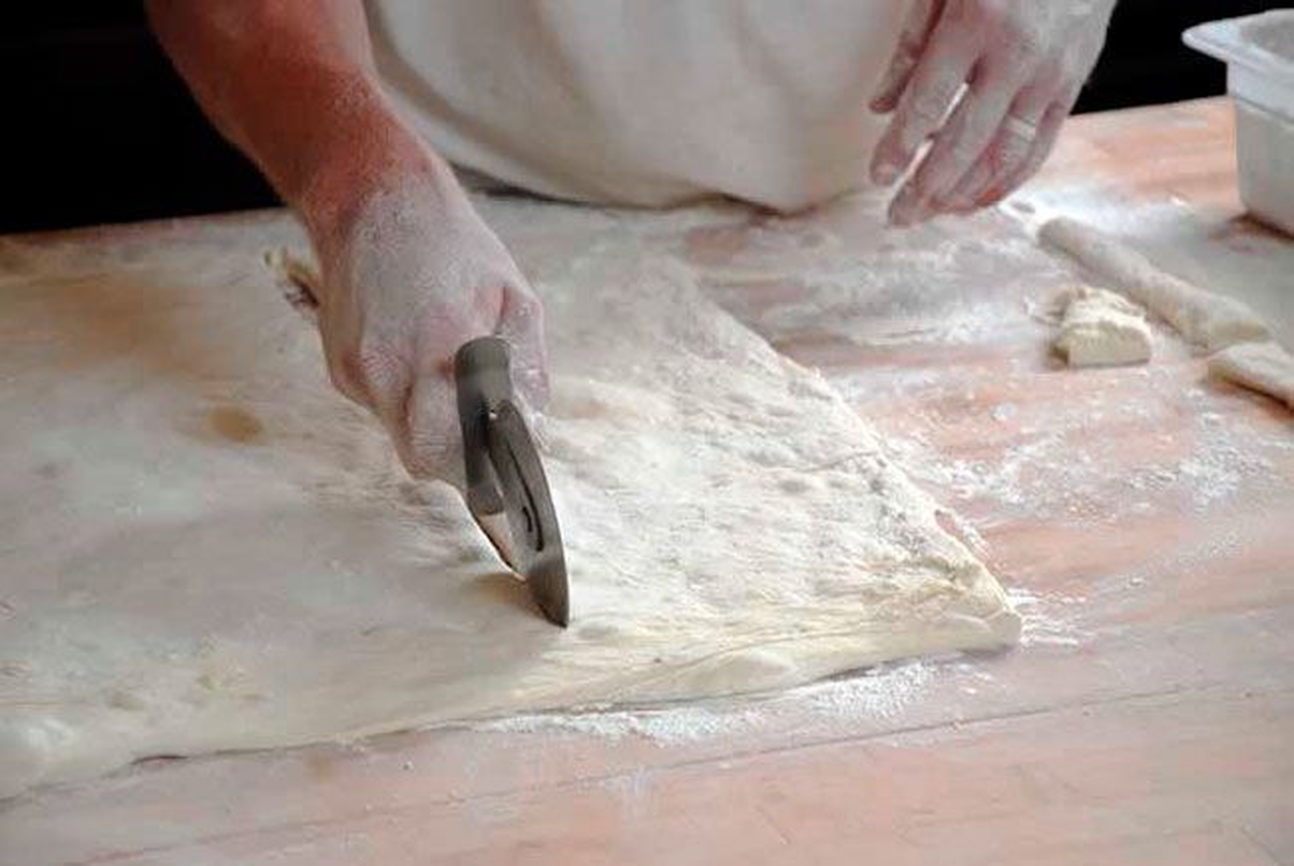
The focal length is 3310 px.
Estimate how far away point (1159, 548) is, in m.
1.90
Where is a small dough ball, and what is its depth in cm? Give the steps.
Pixel: (1103, 329)
Edge pixels: (1062, 319), (1149, 343)
Apparent size = √((1149 - 1062)² + (343 - 319)²) = 90 px
Actual size ≈ 6.0 cm
Depth = focal length × actual size / apparent size = 3310 × 6.0 / 90 = 220.7 cm
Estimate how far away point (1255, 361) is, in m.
2.11
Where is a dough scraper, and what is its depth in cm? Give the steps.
Pixel: (508, 476)
Edge pixels: (470, 341), (552, 622)
Apparent size = √((552 - 470)² + (622 - 341)²) = 293 px
Actual size ≈ 15.8 cm
Depth = focal length × actual size / apparent size = 3310 × 15.8 / 293 = 178.5 cm
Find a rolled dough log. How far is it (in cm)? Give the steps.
Pixel: (1157, 287)
Edge pixels: (1044, 225), (1263, 339)
Apparent size = √((1263 - 1044)² + (339 - 225)²) = 247 px
Actual size ≈ 16.8 cm
Depth = focal length × actual size / apparent size = 3310 × 16.8 / 247 = 225.1 cm
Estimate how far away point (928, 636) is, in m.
1.79
